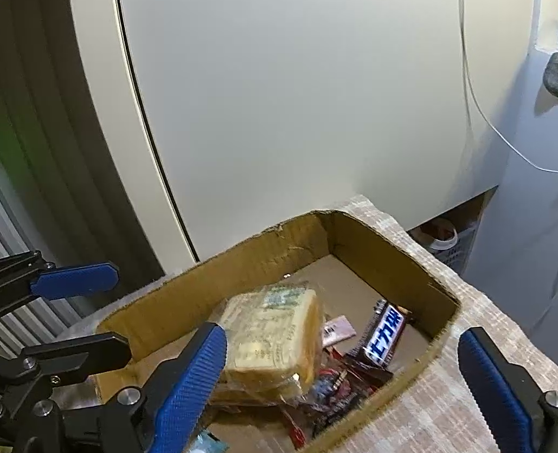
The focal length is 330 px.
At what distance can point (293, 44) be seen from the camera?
0.30m

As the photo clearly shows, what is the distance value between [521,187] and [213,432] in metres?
0.69

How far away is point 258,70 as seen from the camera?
30.0 centimetres

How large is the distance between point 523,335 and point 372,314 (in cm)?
14.8

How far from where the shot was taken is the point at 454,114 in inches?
17.28

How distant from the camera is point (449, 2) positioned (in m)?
0.32

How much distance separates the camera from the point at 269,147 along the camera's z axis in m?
0.35

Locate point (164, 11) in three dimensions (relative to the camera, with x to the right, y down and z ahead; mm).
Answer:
(-105, -181, 231)

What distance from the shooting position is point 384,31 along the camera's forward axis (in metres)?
0.32

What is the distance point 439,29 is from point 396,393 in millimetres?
420

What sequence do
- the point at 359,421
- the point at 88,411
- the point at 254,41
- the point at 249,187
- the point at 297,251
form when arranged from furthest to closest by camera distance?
the point at 249,187 > the point at 297,251 > the point at 254,41 > the point at 359,421 > the point at 88,411

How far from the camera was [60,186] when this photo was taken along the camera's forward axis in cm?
39.0

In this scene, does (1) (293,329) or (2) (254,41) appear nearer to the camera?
(1) (293,329)

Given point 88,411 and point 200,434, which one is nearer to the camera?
point 88,411

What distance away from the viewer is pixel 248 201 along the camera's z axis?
38.0cm

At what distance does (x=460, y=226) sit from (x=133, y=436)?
30.96 inches

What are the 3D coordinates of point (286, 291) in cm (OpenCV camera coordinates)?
(0.6, 5.3, 27.1)

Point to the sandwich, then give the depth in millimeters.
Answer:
(273, 336), 223 millimeters
